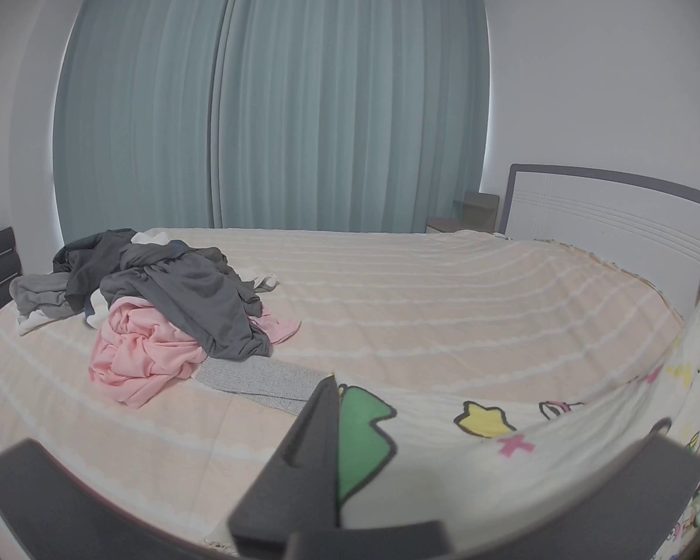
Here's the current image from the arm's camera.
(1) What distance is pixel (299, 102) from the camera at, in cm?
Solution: 100.2cm.
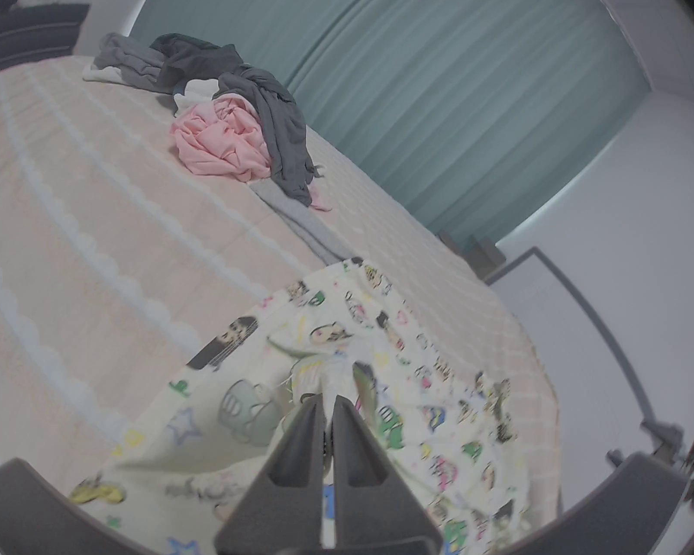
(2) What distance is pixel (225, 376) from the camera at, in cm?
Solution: 13.7cm.
